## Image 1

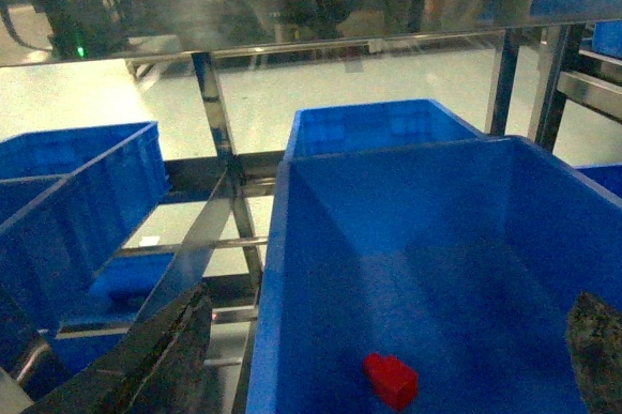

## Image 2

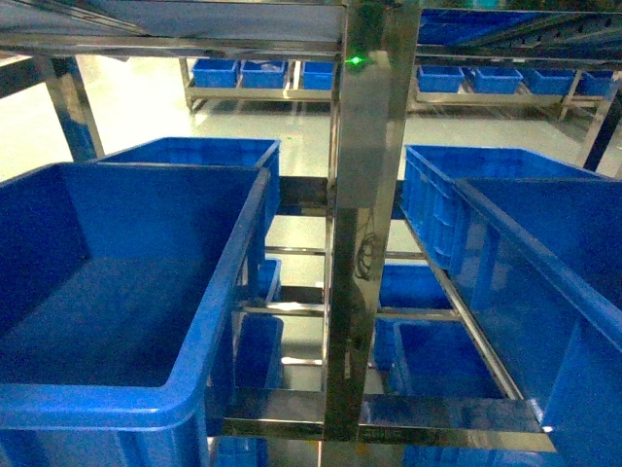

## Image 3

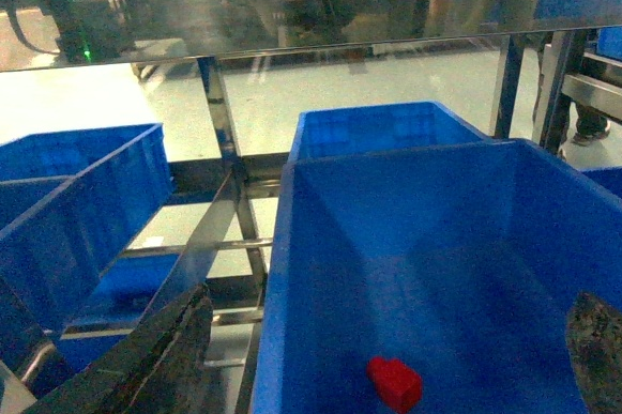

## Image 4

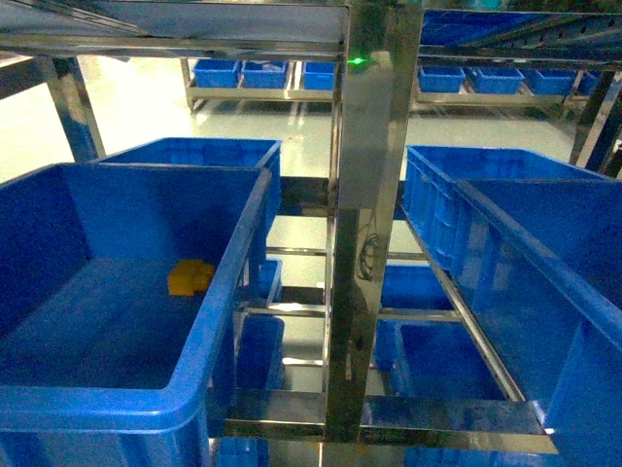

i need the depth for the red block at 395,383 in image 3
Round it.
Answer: ~41 cm
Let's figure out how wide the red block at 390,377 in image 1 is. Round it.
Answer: ~4 cm
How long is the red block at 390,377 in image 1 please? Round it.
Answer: ~6 cm
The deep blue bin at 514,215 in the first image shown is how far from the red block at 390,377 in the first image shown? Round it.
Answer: ~34 cm
